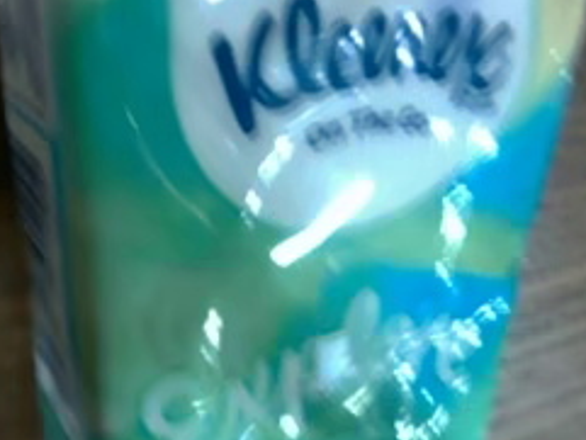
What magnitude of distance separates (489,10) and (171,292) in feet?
0.122

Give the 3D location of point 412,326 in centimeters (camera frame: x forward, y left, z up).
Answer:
(8.3, -1.2, -1.1)

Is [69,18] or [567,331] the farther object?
[567,331]

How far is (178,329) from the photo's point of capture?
68 millimetres

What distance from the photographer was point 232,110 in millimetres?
64

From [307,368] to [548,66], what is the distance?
0.120 ft

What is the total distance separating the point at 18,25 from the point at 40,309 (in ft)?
0.097

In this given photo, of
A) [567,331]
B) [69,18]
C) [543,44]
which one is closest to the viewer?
[69,18]

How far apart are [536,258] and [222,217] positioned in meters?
0.081

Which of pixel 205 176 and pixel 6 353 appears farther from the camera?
pixel 6 353

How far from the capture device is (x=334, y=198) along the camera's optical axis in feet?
0.235

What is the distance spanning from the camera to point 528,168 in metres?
0.084

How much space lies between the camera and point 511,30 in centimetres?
7.6

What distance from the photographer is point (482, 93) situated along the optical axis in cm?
7.6

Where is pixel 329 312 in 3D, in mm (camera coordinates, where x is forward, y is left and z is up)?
(76, -3, -9)

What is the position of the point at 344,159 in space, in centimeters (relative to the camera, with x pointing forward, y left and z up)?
(7.1, -0.4, 0.5)

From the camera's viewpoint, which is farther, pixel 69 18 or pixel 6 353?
pixel 6 353

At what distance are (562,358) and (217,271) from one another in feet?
0.325

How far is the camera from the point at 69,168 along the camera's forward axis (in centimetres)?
6.1

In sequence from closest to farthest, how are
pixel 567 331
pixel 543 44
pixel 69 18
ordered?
pixel 69 18
pixel 543 44
pixel 567 331

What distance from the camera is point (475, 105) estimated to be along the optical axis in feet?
0.251

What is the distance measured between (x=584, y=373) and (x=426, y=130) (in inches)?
3.82

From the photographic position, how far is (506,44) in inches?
2.99
